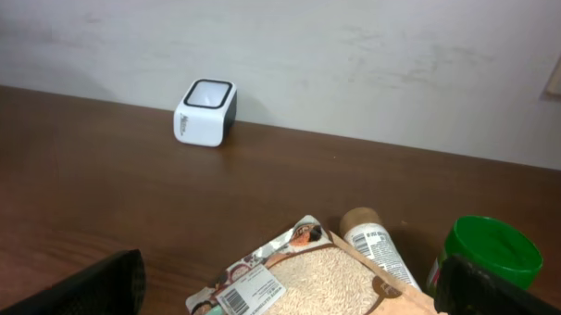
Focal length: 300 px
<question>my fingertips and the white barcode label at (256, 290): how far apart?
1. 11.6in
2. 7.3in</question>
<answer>2. 7.3in</answer>
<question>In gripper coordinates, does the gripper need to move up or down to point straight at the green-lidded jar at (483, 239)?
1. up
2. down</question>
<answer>2. down</answer>
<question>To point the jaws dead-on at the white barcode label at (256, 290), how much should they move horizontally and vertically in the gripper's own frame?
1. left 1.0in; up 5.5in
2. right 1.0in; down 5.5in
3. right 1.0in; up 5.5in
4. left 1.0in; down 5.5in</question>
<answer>4. left 1.0in; down 5.5in</answer>
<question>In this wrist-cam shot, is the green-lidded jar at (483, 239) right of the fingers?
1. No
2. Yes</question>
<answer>2. Yes</answer>
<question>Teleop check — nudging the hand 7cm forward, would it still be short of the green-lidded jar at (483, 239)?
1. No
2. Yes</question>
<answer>2. Yes</answer>
